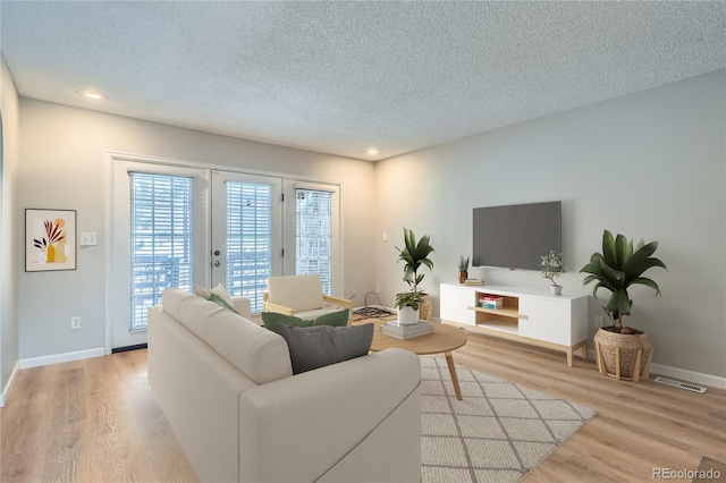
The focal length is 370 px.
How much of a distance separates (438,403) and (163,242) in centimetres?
339

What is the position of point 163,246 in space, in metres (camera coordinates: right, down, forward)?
(-2.26, 0.06, 4.19)

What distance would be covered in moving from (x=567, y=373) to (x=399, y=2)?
322cm

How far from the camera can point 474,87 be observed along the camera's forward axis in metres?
3.26

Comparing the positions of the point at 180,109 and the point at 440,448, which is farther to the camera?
the point at 180,109

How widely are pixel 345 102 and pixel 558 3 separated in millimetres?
1976

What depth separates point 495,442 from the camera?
216 centimetres

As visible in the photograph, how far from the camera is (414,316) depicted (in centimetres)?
292

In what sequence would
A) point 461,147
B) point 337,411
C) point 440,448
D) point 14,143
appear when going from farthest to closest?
1. point 461,147
2. point 14,143
3. point 440,448
4. point 337,411

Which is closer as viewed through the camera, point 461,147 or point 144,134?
point 144,134

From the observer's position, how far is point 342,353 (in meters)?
1.60

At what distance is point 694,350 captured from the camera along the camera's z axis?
3088 millimetres

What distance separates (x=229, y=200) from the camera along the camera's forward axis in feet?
15.4

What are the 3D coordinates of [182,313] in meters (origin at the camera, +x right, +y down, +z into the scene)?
(-1.09, 0.43, 2.22)

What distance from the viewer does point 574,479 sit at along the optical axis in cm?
184

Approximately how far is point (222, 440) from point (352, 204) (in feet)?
15.7

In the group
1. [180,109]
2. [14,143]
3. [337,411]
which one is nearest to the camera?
[337,411]

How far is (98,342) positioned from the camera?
3.81 meters

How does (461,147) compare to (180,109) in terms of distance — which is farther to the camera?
(461,147)

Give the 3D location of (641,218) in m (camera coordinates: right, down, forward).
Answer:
(2.55, -0.21, 3.38)

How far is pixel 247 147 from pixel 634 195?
14.3 feet

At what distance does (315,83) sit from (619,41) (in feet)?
7.37

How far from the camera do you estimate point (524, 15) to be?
2.21 meters
